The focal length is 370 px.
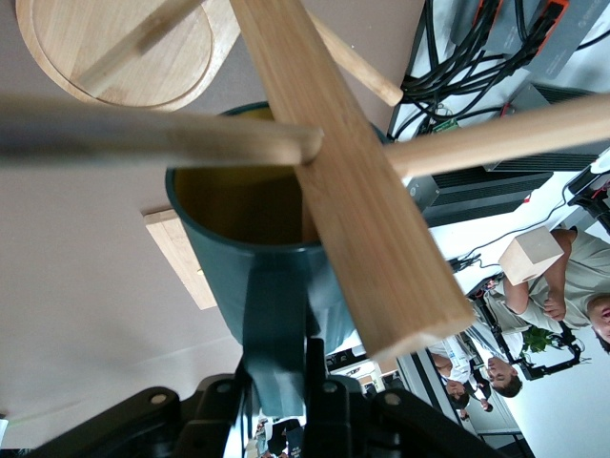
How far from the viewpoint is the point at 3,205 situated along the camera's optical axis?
37.9 centimetres

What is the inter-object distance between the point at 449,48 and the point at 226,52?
0.769 ft

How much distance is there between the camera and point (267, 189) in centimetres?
17.3

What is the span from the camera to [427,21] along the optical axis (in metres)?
0.354

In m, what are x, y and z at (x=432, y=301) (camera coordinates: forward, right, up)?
(0.070, 0.023, -0.013)

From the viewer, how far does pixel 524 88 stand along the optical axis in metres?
0.492

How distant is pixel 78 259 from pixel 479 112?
0.588 meters

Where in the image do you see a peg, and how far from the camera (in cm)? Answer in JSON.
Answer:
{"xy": [152, 138], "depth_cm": 5.8}

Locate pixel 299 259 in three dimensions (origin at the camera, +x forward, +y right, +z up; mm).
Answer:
(108, -2, -8)

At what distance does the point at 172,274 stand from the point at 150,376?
0.628 metres

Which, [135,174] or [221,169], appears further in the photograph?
[135,174]

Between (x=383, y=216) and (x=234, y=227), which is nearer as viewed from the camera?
(x=383, y=216)

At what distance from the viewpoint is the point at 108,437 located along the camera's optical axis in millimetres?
93

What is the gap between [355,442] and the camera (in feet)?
0.344

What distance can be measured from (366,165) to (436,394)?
0.496 m

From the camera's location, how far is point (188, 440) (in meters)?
0.086

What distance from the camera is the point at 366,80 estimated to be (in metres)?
0.184
